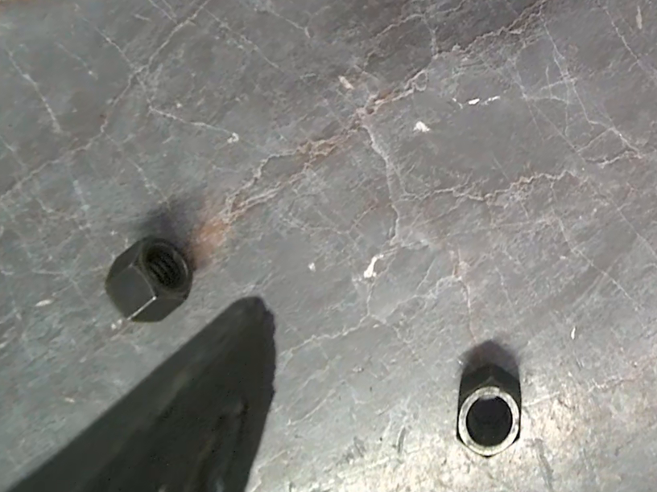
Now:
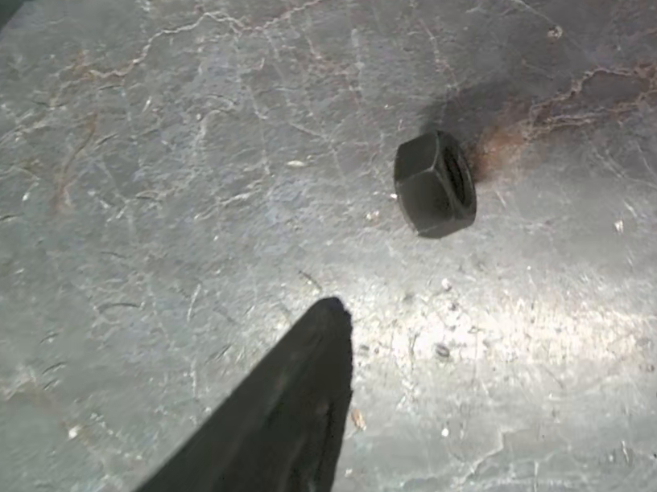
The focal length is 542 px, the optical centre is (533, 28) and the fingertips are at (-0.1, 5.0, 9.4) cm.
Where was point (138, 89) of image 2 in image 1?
out of view
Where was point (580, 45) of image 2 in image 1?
[253, 142]
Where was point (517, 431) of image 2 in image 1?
[269, 462]
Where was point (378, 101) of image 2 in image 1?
[105, 231]
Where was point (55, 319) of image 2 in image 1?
out of view
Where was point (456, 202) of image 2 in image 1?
[165, 290]
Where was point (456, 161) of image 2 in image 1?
[171, 258]
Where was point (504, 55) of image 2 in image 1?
[198, 166]
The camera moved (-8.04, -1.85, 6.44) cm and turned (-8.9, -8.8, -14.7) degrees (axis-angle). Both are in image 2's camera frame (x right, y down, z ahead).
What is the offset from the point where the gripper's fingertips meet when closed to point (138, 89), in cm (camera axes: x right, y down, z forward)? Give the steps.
In image 1: out of view, so can't triangulate
Estimated depth ≈ 14.6 cm
Right of the camera ≈ -10.7 cm
Down from the camera ≈ 1.5 cm
Offset = (right, down, depth) − fingertips = (-10.7, 1.5, 14.6) − (-0.1, 5.0, 9.4) = (-10.6, -3.5, 5.2) cm
Between the fingers? no
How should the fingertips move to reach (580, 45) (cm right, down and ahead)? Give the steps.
In image 1: (253, 142)
Lens distortion: small
Corrected for the turn = (253, 142) rotated by (8.9, 8.8, 14.7) degrees = (345, -6)
Shift in x = 345 − 580 = -235 px
Pixels from centre = 345 − 533 = -188 px
Depth = (focal length × move right − pixels from centre × move ahead) ÷ shift = (542 × (-8.04) − (-188) × 6.44) ÷ (-235) = (-4357.68 − (-1210.72)) ÷ (-235) = -3146.96 ÷ (-235) = 13.4 cm
Right of the camera = (x − centre x) × depth ÷ focal length = (580 − 533) × 13.4 ÷ 542 = 1.2 cm
Down from the camera = (y − centre y) × depth ÷ focal length = (45 − 28) × 13.4 ÷ 542 = 0.4 cm
Offset = (right, down, depth) − fingertips = (1.2, 0.4, 13.4) − (-0.1, 5.0, 9.4) = (1.3, -4.6, 4.0) cm
Between the fingers? no
